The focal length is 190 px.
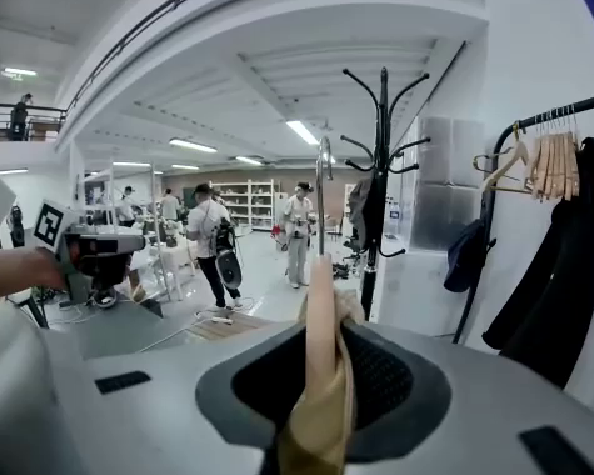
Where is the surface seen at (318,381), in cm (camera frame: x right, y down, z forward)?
(0.8, 7.2, 8.3)

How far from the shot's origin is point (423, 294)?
0.807 meters

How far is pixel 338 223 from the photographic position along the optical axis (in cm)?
566.4

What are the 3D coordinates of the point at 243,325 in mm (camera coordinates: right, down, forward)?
(-620, 985, 2048)

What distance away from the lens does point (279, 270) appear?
3799 mm

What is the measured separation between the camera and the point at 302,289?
10.027 feet

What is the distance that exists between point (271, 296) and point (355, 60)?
125.07 inches

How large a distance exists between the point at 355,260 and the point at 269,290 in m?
2.042

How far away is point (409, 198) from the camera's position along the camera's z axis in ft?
2.866

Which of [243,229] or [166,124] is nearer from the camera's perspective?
[166,124]

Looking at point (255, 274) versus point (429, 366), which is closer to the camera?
point (429, 366)

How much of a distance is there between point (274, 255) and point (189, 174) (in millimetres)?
4117

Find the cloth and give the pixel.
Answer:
(322, 405)

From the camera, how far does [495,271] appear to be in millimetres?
607

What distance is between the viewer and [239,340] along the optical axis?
0.272 ft

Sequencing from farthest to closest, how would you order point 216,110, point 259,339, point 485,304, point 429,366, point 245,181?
point 245,181, point 216,110, point 485,304, point 259,339, point 429,366

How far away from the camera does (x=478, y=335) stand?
68.0 cm

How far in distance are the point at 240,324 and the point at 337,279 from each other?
6.149 ft
